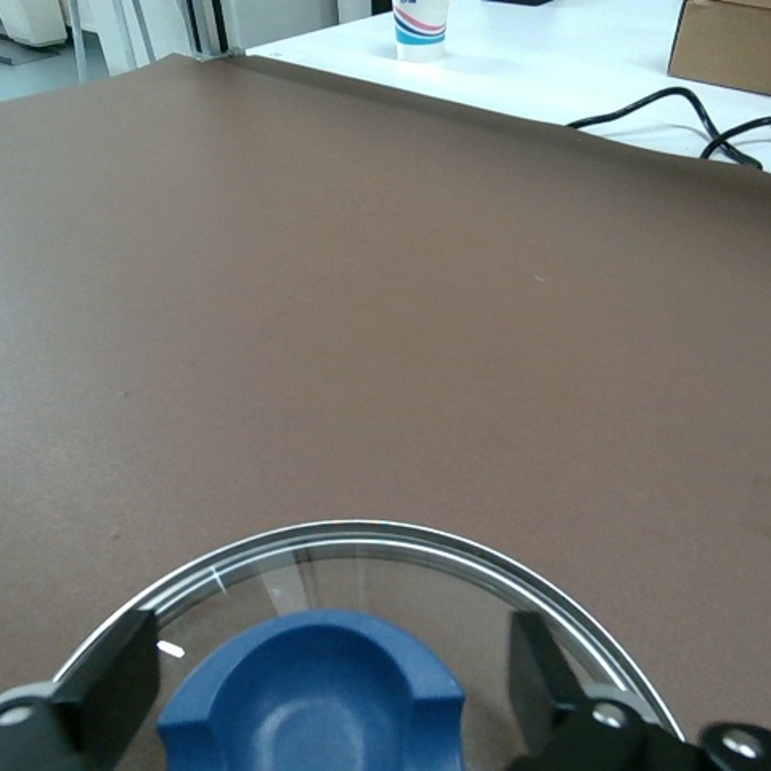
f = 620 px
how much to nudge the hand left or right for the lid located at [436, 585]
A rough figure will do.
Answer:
That's 1 inch right.
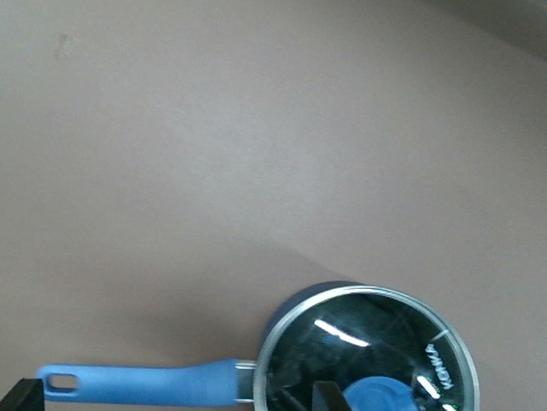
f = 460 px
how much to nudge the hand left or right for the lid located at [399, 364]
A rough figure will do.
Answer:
That's 6 inches right.
